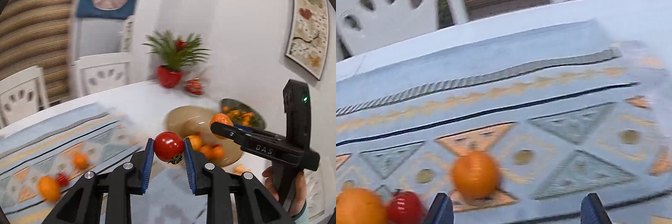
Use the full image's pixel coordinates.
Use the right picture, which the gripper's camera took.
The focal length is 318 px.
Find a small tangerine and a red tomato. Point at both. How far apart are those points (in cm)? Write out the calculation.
Small tangerine: at (475, 174), depth ≈ 26.1 cm
Red tomato: at (405, 207), depth ≈ 25.6 cm
Gap in the image plane ≈ 6.8 cm
Depth gap = 26.1 − 25.6 = 0.5 cm
Total distance = √(gap in the image plane² + depth gap²) = √(6.8² + 0.5²) = 6.8 cm
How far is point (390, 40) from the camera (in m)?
0.693
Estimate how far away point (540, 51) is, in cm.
42.5
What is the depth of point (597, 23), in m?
0.450
